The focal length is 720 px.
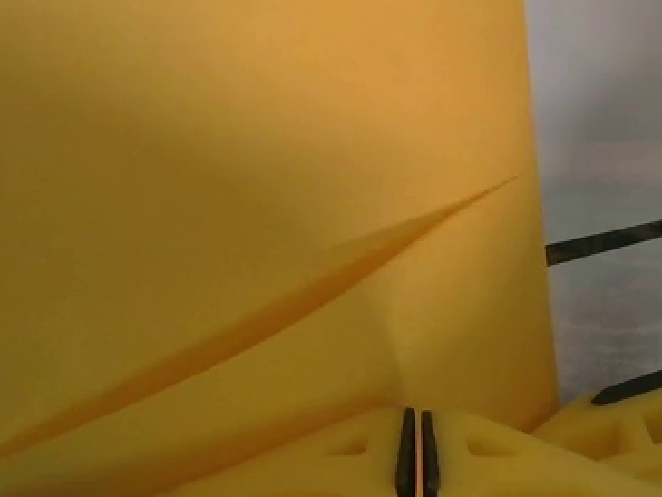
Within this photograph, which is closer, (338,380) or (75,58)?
(75,58)

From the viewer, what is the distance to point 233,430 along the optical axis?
0.086m

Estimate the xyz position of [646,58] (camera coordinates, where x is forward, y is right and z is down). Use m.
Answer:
(0.150, 0.070, -0.042)

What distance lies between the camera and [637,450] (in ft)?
0.344

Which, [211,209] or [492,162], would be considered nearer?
[211,209]

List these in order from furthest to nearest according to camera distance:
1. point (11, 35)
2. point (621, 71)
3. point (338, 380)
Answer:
point (621, 71) > point (338, 380) > point (11, 35)

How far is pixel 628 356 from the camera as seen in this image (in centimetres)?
15.4

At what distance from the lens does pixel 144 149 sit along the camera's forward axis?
0.076 meters

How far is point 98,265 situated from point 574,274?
93mm

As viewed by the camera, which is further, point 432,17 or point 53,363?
point 432,17

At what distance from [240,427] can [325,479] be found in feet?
0.052

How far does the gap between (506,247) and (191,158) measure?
6.1 cm

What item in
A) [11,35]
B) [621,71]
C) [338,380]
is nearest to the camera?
[11,35]

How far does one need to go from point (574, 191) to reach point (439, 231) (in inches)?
1.60

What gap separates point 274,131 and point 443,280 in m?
0.038

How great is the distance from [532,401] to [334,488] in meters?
0.067

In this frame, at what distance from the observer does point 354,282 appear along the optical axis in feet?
0.322

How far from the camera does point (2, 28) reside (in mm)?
66

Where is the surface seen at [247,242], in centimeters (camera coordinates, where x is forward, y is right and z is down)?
(8.6, -1.0, -0.1)

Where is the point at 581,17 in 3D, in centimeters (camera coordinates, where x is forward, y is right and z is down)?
(13.1, 4.8, -4.5)

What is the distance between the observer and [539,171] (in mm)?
126

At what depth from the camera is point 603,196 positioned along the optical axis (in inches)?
5.58

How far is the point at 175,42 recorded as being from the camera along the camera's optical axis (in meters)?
0.077
